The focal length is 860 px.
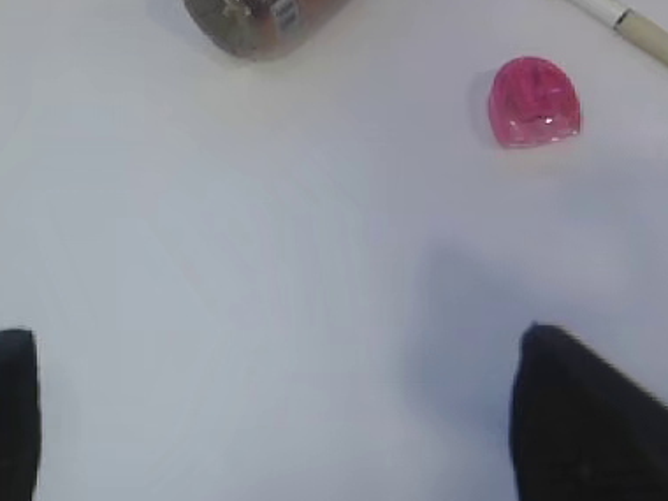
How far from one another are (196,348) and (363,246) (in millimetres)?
86

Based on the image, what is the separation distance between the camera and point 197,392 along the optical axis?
36.8cm

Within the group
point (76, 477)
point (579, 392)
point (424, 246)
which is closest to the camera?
point (579, 392)

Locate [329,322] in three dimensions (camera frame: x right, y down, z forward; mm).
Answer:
(-2, 31, 379)

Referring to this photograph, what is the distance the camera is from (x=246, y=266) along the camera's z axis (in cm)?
38.7

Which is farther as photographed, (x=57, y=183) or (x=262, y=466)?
(x=57, y=183)

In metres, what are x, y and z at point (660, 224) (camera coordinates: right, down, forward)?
(0.141, -0.012, 0.393)

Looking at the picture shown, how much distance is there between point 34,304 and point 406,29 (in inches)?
8.77

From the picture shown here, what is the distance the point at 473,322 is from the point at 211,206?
127 mm

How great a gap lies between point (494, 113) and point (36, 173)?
21.8 cm

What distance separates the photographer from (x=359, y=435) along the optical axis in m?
0.363

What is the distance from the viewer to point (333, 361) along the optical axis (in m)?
0.373

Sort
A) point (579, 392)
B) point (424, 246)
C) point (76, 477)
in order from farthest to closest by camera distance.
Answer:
1. point (424, 246)
2. point (76, 477)
3. point (579, 392)

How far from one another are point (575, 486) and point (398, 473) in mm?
261

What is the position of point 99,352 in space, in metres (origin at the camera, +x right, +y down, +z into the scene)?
(-0.101, 0.044, 0.374)

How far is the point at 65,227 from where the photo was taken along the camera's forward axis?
39.3 centimetres

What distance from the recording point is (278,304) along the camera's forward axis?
15.00 inches

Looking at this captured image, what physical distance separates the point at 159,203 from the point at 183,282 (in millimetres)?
41

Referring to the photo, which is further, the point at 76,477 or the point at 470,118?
the point at 470,118

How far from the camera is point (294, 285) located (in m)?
0.384

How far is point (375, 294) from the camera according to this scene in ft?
1.255

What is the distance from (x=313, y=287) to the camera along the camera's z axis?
0.384m
